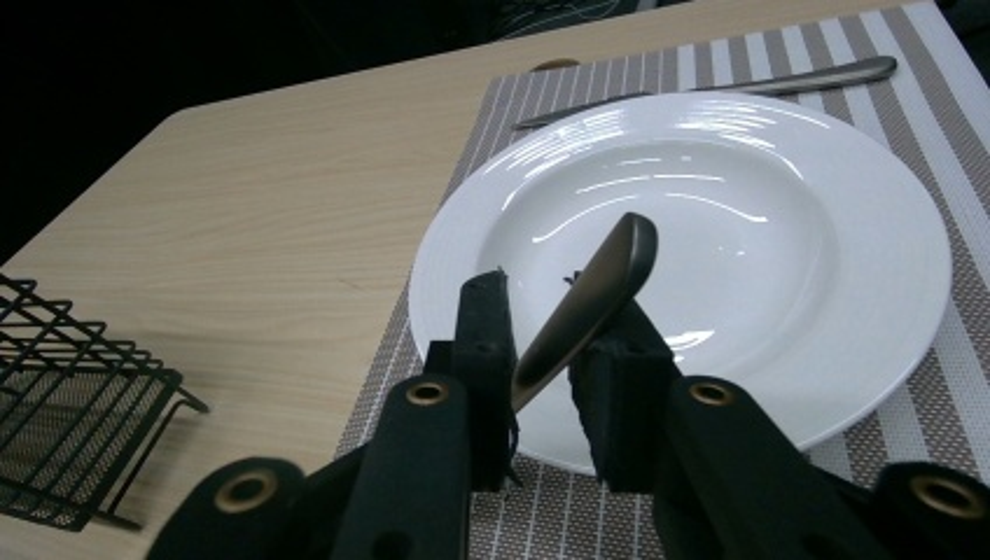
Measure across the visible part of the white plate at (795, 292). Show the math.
Actual size ~ 21.1 cm
Opposite edges: (457, 191), (942, 311)
Size in pixels = sqrt((942 - 457)**2 + (311 - 191)**2) = 500 px
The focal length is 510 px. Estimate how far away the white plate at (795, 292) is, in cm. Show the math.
Distance = focal length * actual size / size in pixels = 510 * 21.1 / 500 = 21.5 cm
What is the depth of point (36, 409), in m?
0.33
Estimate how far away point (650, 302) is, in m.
0.23
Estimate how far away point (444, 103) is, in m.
0.44
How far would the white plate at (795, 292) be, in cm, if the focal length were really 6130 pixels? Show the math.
Distance = focal length * actual size / size in pixels = 6130 * 21.1 / 500 = 258.7 cm
